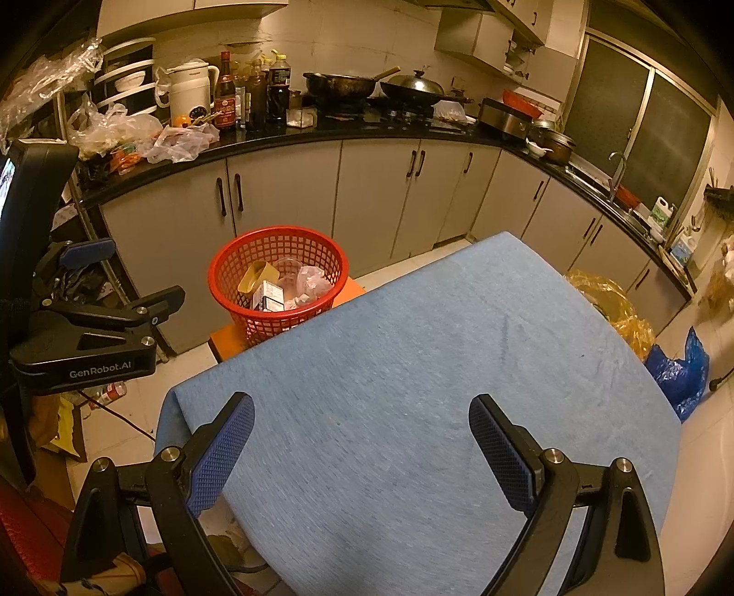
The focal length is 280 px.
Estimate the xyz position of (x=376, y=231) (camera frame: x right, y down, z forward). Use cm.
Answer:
(7.3, -39.4, 126.6)

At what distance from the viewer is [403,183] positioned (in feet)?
3.69

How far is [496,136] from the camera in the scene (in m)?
1.29

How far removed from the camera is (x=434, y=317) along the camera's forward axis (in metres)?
0.37

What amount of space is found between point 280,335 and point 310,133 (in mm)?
703

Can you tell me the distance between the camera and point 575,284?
2.635 ft

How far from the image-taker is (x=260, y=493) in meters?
0.20

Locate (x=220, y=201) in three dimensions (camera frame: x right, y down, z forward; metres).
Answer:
(-0.416, -0.341, 0.708)

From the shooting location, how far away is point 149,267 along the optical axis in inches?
26.98

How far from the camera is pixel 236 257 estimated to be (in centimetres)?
42.3

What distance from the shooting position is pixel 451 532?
200 mm

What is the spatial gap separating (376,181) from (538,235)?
1.07 meters

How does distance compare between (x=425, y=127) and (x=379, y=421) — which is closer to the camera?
(x=379, y=421)

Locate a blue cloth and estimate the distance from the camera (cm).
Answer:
(413, 367), 31.7 cm

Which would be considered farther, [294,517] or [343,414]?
[343,414]

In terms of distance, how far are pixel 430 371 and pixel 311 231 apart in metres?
0.29

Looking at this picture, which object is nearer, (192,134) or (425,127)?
(192,134)

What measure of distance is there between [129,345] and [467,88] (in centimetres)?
230.8
